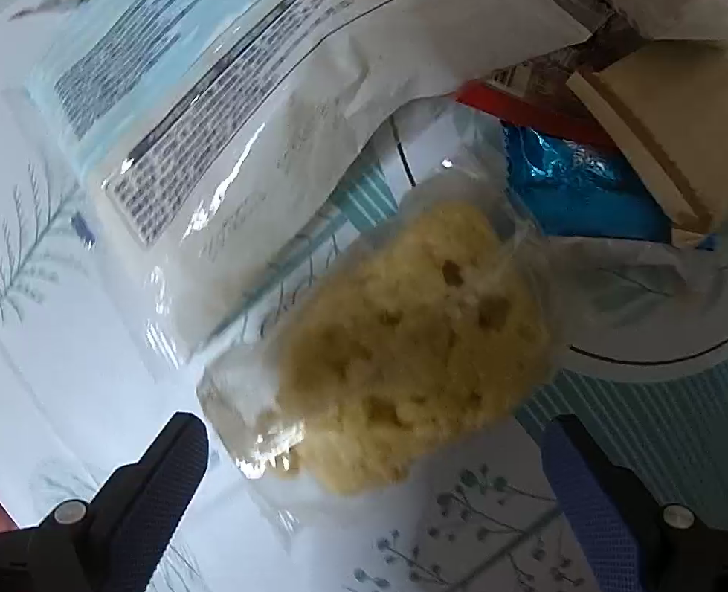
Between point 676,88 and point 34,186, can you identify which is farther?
point 34,186

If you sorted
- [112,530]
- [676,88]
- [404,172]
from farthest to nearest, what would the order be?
[404,172], [676,88], [112,530]

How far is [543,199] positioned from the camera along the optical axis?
120mm

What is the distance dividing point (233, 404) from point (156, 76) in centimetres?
10.0

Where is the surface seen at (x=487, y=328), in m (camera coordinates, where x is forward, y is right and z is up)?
(0.116, 0.032, -0.008)

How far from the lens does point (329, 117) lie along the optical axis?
99mm

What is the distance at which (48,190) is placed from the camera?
0.471 feet

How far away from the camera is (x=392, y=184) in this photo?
0.446 ft

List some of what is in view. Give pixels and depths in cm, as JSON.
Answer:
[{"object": "large white printed bag", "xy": [253, 67], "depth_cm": 10.0}, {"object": "blue foil pack", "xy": [581, 194], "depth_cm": 11.6}, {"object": "wrapped sandwich", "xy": [684, 120], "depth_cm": 9.4}, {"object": "patterned tablecloth", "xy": [24, 357], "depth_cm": 15.1}]

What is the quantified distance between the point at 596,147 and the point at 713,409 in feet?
0.370

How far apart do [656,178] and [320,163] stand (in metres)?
0.086

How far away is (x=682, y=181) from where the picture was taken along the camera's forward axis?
95 mm

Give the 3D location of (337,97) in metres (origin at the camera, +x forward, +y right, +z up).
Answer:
(0.097, -0.006, 0.044)

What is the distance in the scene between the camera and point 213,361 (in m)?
0.145

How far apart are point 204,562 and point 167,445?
10.1 centimetres

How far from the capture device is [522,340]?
11.7cm

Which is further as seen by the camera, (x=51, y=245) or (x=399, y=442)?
(x=51, y=245)

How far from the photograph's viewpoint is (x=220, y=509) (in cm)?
15.1
